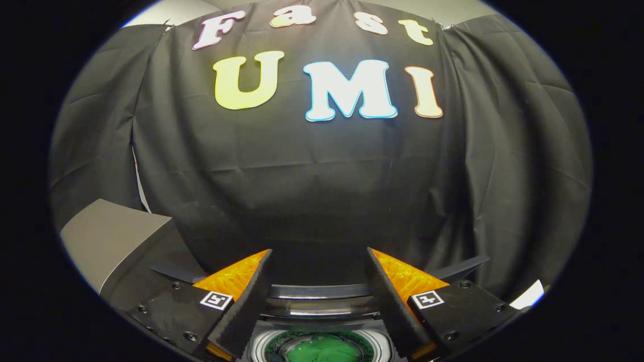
Distance between pixel x=455, y=148 and the black cloth wall at x=318, y=186 please Answer: around 0.662 meters
Distance between pixel x=208, y=244 and pixel x=446, y=125 please Answer: around 1.348 meters
Distance between pixel x=302, y=67 and pixel x=408, y=186 please Answer: around 0.755 meters
Distance between pixel x=454, y=98 and pixel x=303, y=158 please Answer: around 0.802 meters
